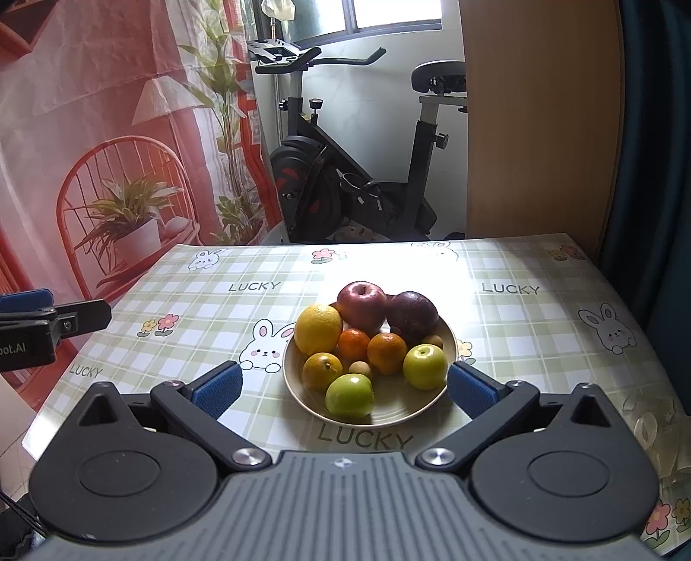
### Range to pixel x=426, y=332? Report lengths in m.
0.339 m

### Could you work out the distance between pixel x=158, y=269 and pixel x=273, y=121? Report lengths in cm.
113.0 cm

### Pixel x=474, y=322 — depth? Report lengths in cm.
38.4 cm

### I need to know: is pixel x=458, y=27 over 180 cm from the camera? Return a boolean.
False

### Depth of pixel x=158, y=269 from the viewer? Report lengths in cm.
62.4 cm

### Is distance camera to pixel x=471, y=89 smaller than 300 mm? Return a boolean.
False

